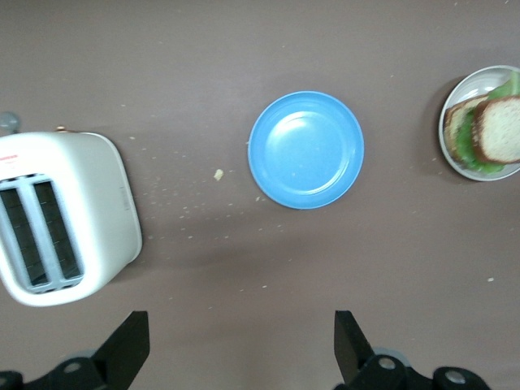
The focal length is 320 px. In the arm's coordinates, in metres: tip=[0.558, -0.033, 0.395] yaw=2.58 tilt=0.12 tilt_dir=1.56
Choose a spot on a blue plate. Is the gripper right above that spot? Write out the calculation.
Blue plate: pixel (305, 149)
Spot straight below the gripper: (242, 190)
Offset right in the image ≈ 0.112 m
Offset up in the image ≈ 0.069 m
Image right, in the arm's axes = (cos(yaw), sin(yaw)) = (cos(2.58), sin(2.58)) = (-0.846, 0.533)
Image up, in the arm's axes = (-sin(yaw), cos(yaw)) = (-0.533, -0.846)
Move = offset right × image right + offset up × image up = 0.112 × (-0.846, 0.533) + 0.069 × (-0.533, -0.846) = (-0.132, 0.001) m
Target = tip + move = (0.558, -0.033) + (-0.132, 0.001) = (0.426, -0.032) m
Length of the move = √((-0.132)² + 0.001²) = 0.132 m
Lined up (within 0.02 m)? 0.132 ≥ 0.02, so no
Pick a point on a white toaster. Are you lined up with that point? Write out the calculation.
White toaster: pixel (71, 231)
Spot straight below the gripper: (242, 190)
Offset right in the image ≈ -0.214 m
Offset up in the image ≈ -0.015 m
Image right, in the arm's axes = (cos(yaw), sin(yaw)) = (cos(2.58), sin(2.58)) = (-0.846, 0.533)
Image up, in the arm's axes = (-sin(yaw), cos(yaw)) = (-0.533, -0.846)
Move = offset right × image right + offset up × image up = -0.214 × (-0.846, 0.533) + (-0.015) × (-0.533, -0.846) = (0.189, -0.101) m
Target = tip + move = (0.558, -0.033) + (0.189, -0.101) = (0.747, -0.134) m
Length of the move = √(0.189² + (-0.101)²) = 0.214 m
Lined up (within 0.02 m)? 0.214 ≥ 0.02, so no
